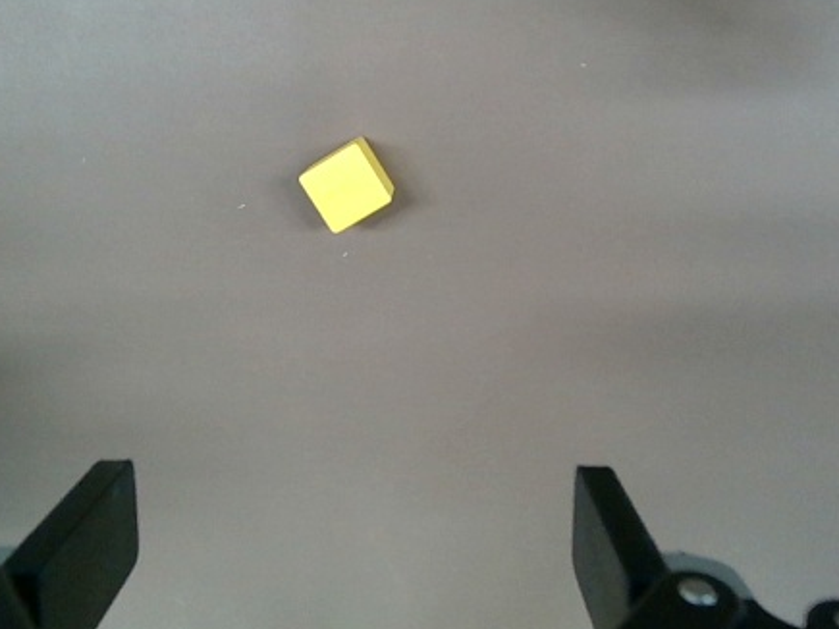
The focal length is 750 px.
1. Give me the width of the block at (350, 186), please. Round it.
approximately 6 cm
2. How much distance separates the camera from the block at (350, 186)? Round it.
approximately 53 cm
